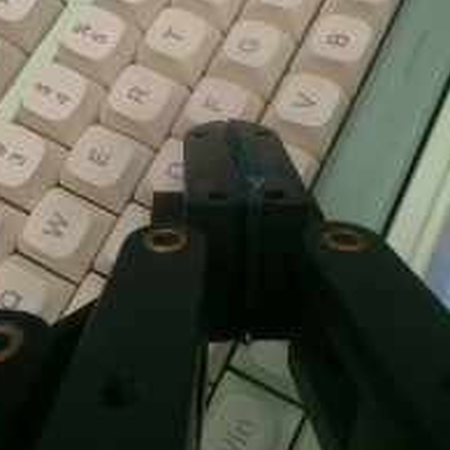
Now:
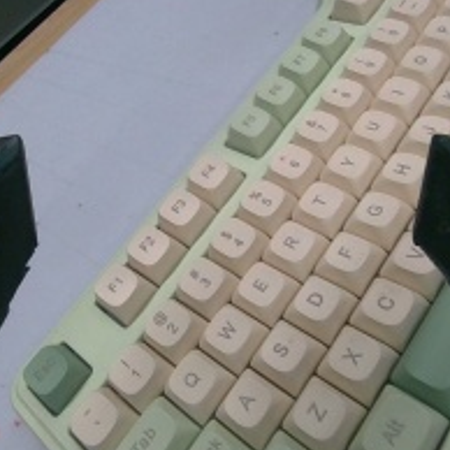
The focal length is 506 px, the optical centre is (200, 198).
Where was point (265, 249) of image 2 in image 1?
[102, 106]
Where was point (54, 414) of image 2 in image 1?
out of view
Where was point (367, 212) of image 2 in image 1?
[239, 48]
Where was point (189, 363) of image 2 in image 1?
[4, 276]
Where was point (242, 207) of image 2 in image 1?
[64, 47]
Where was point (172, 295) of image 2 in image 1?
out of view
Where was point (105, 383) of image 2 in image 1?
out of view
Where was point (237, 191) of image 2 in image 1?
[55, 26]
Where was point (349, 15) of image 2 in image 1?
out of view
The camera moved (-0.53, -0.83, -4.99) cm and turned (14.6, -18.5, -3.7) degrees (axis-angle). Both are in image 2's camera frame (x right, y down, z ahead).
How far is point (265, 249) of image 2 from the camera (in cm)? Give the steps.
In image 1: (102, 106)
Lens distortion: small
With the camera's turn undone = (102, 106) rotated by (-14.6, 18.5, 3.7) degrees = (270, 237)
Disparity in y = 237 - 249 = -12 px
Pixels from centre = 237 - 198 = 39 px
Depth = (focal length × move down - pixels from centre × move ahead) / disparity = (506 × (-0.83) - 39 × (-4.99)) / (-12) = (-419.98 - (-194.61)) / (-12) = -225.37 / (-12) = 18.8 cm
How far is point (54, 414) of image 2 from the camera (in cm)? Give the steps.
In image 1: out of view, so can't triangulate
Estimated depth ≈ 17.3 cm
